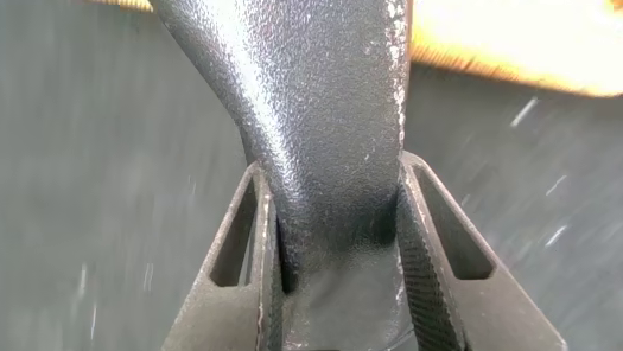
<question>I'd like to know which is nearer the camera: point (551, 279) or point (86, 136). Reply in plain English.</question>
<answer>Weighing point (551, 279) against point (86, 136) for camera distance, the nearer is point (86, 136).</answer>
<question>Checking: how far is point (49, 297) from my camera right now? Reply in plain English.</question>
<answer>Relative to the camera, point (49, 297) sits at a depth of 23.1cm.</answer>
<question>Could you check if point (516, 333) is closer to the camera than 5cm?</question>
<answer>No</answer>
<question>dist point (516, 333) to point (198, 191)? Reply in plain English.</question>
<answer>The distance of point (516, 333) from point (198, 191) is about 21.0cm.</answer>
<question>For point (296, 325) and point (198, 191), which is farther from the camera? Reply in plain English.</question>
<answer>In this photo, of point (296, 325) and point (198, 191), the more distant one is point (198, 191).</answer>
<question>the depth at point (532, 257)? Reply in plain English.</question>
<answer>From where the picture was taken, point (532, 257) is about 27.9cm away.</answer>
